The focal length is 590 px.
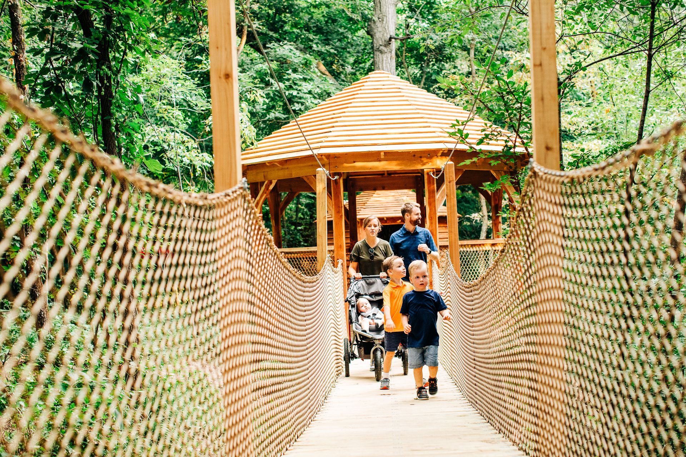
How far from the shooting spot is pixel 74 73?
5426mm

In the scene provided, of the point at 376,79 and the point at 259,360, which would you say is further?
the point at 376,79

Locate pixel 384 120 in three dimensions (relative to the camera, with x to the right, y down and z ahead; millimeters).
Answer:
(860, -2261, 12352)

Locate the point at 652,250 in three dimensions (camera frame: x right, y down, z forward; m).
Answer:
(2.73, 0.19, 5.22)

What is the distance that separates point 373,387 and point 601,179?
4.41 meters

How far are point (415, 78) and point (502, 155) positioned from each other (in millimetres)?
21045

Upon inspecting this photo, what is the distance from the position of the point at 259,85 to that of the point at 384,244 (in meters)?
14.0

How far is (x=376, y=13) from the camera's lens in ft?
62.4

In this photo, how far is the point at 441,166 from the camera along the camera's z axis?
1149 centimetres

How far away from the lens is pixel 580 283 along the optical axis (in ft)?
9.68

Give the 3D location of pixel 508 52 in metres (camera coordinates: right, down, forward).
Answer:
(6.42, -6.84, 22.98)

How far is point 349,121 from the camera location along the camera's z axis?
486 inches

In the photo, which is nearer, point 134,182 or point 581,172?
point 134,182

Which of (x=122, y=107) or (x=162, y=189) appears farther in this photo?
(x=122, y=107)

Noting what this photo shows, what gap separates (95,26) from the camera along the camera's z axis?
19.6 ft

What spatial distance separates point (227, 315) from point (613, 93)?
58.8 ft

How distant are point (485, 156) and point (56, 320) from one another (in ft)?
18.0

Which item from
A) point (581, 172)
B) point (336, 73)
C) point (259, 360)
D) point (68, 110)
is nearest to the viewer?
point (581, 172)

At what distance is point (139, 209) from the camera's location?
217cm

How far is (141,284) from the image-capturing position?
2.17 metres

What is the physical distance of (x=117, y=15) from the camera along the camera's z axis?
583cm

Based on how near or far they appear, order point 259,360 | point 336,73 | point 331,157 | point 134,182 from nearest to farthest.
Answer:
point 134,182 < point 259,360 < point 331,157 < point 336,73

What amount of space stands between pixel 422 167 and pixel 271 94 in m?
10.8
